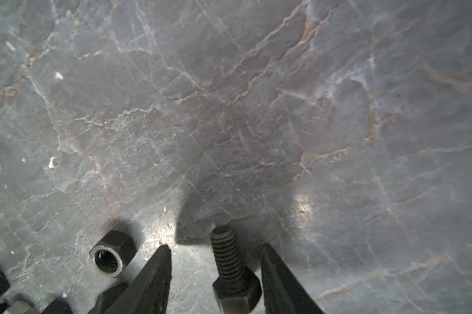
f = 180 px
To set a sponge in the opposite half of the image from the smaller silver nut at 23,311, should the robot put it in the left or right half?
right
If a scanner swept across the photo starting from its left edge, which would it reach first, the smaller silver nut at 23,311 or the black nut at 113,252?
the smaller silver nut
Rotate this image 180 degrees: would the black nut at 113,252 then appear lower than the smaller silver nut at 23,311?
yes
Which of the black nut at 113,252 or the smaller silver nut at 23,311 sits with a smaller gap to the image's lower border?
the smaller silver nut
If the gripper's lateral error is its position minus the black nut at 113,252's, with leftward positive in the camera view, is that error negative or positive?
negative
